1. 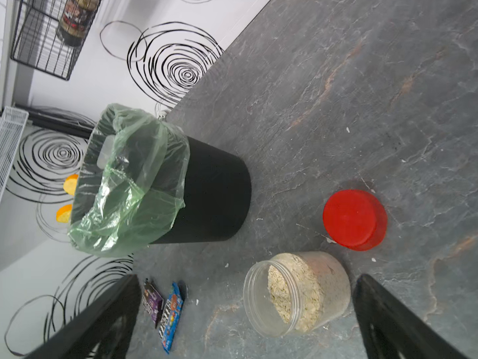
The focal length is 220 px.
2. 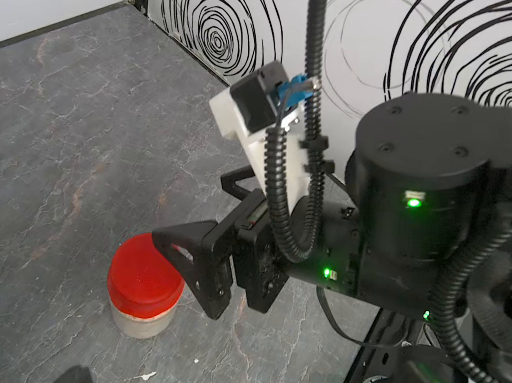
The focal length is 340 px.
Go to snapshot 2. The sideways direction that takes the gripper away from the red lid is right.
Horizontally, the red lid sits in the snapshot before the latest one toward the right.
